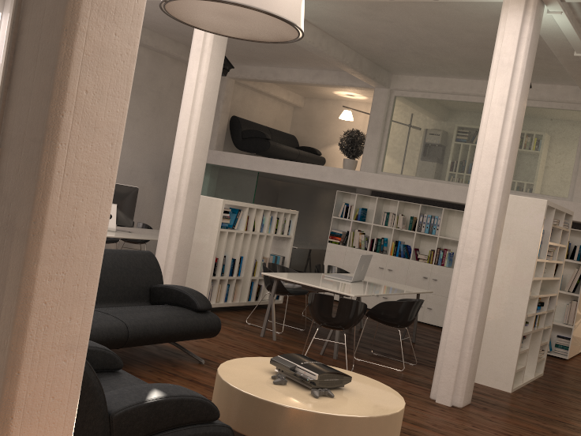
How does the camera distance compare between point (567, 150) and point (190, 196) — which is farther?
point (567, 150)

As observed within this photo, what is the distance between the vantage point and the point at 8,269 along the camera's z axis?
2886 mm

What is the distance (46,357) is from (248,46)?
44.9 ft

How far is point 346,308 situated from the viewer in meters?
8.74

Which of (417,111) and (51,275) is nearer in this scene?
(51,275)

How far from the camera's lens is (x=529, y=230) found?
9588 millimetres

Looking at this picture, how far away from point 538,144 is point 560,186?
99 cm

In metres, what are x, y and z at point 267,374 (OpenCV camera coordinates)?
(-0.20, 1.34, 6.00)

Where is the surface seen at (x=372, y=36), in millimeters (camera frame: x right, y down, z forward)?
(1528, -3353, 12963)

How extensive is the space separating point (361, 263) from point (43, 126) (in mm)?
8878

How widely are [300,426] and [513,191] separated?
1059 cm

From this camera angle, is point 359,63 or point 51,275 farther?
point 359,63

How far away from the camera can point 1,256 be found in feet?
9.57

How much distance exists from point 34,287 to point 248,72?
15.9m

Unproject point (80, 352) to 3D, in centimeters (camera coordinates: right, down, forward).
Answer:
(-93, 60, 311)

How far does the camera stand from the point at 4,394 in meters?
2.86

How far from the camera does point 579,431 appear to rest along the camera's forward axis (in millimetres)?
8118

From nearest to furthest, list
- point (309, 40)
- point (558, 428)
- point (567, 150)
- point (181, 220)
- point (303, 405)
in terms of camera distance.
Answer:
point (303, 405) < point (558, 428) < point (181, 220) < point (309, 40) < point (567, 150)

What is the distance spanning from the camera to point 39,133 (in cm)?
285

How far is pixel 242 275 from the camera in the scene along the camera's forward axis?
481 inches

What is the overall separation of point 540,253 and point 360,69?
6.28 metres

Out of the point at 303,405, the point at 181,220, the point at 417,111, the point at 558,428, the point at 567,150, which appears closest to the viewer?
the point at 303,405

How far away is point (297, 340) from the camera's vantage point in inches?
420
